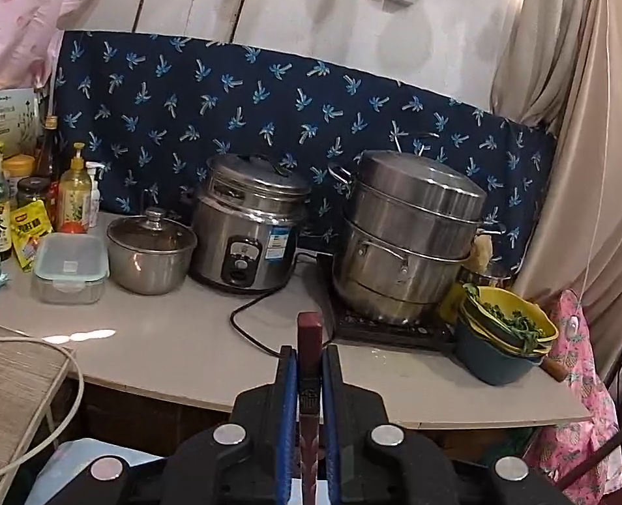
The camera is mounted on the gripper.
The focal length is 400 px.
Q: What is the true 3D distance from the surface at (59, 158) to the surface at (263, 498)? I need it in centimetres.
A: approx 99.3 centimetres
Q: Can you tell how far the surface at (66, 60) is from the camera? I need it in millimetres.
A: It's about 841 millimetres away.
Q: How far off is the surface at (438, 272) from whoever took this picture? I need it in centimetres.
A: Roughly 75.6 centimetres.
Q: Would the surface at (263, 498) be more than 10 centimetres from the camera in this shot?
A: no
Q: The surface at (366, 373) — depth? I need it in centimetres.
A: Roughly 71.2 centimetres.
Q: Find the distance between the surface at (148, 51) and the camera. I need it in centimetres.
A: I'd say 86.3 centimetres.
